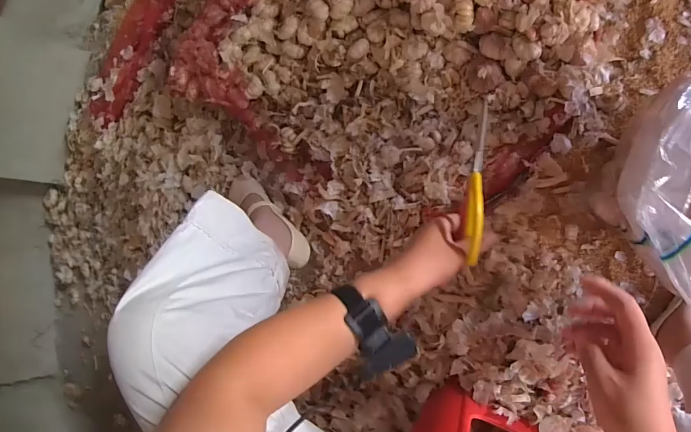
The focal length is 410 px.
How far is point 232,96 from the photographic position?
31.68 inches

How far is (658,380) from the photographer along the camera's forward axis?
0.656ft

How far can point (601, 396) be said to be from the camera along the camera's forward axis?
0.714 feet

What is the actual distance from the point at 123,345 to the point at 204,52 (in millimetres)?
604

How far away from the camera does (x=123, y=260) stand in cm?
105.6

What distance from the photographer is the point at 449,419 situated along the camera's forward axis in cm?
54.5

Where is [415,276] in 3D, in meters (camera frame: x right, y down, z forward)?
(0.068, 0.060, 0.396)

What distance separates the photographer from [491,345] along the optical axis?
61.7cm

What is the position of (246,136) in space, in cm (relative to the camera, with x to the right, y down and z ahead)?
(-23.1, -17.5, 89.7)

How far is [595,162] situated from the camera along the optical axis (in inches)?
22.40

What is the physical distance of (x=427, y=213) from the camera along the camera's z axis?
686 millimetres

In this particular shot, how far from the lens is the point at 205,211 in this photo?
0.561m

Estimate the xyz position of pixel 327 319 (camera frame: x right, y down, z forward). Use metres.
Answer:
(-0.019, 0.096, 0.374)
